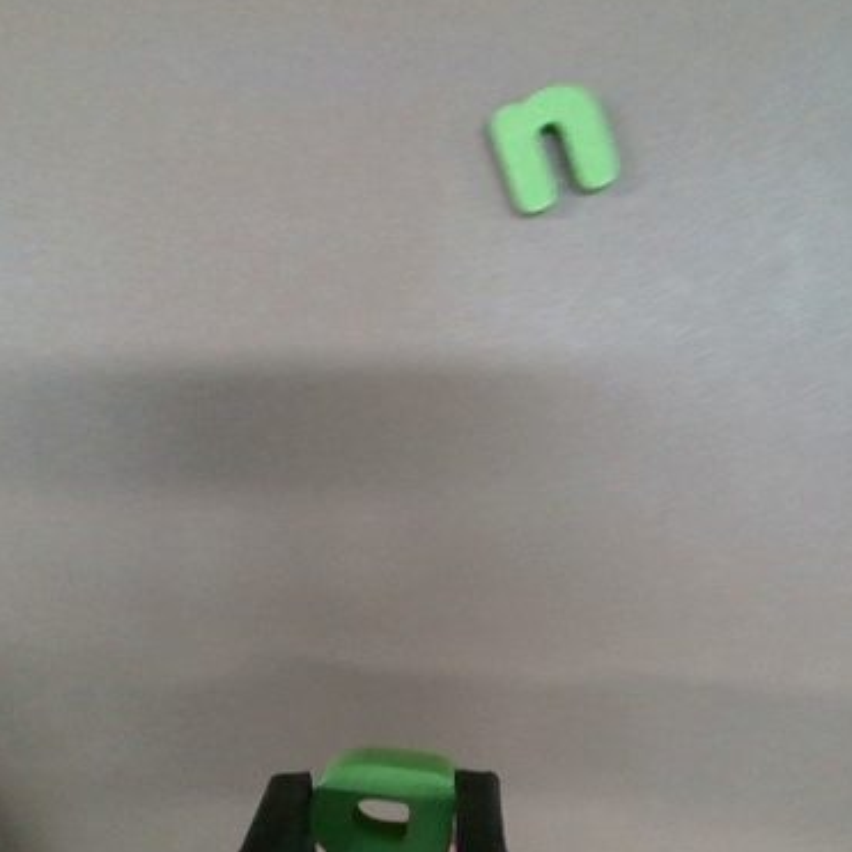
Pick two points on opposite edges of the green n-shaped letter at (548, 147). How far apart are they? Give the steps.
Actual size ≈ 2.5 cm
Edges: (501, 167), (608, 124)
Size in the image = √((608 − 501)² + (167 − 124)²) = 115 px
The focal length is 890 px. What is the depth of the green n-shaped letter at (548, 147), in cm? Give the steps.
Distance from the camera = focal length × actual size / size in the image = 890 × 2.5 / 115 = 19.3 cm
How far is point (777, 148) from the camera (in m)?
0.20
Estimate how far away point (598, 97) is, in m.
0.20
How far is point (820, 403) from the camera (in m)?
0.20
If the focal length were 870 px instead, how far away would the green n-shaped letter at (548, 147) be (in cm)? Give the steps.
Distance from the camera = focal length × actual size / size in the image = 870 × 2.5 / 115 = 18.9 cm
